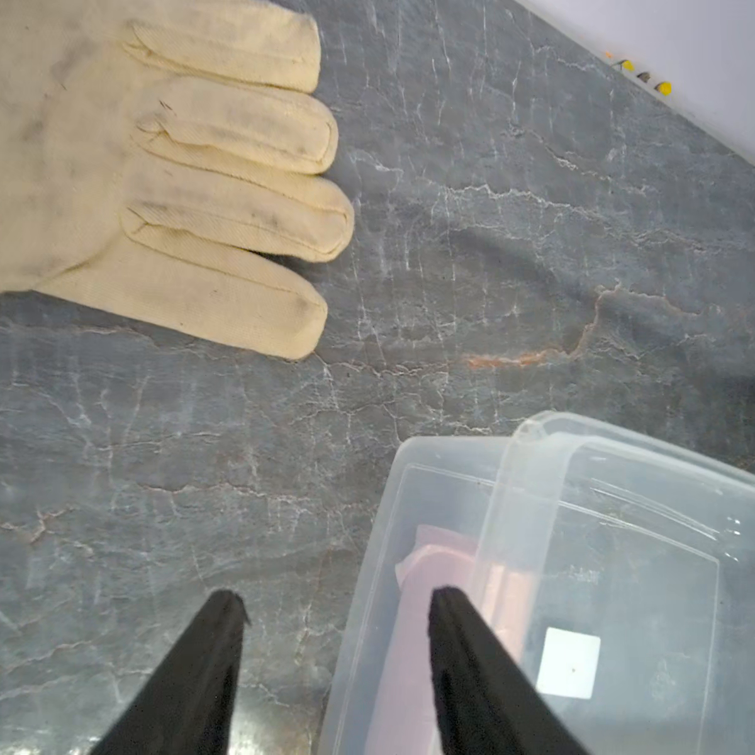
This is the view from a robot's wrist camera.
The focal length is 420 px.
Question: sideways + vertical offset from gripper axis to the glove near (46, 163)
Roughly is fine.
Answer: left: 10 centimeters, up: 8 centimeters

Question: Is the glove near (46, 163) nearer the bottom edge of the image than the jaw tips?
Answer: no

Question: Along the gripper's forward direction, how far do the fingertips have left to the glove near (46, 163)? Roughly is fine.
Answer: about 10 centimeters

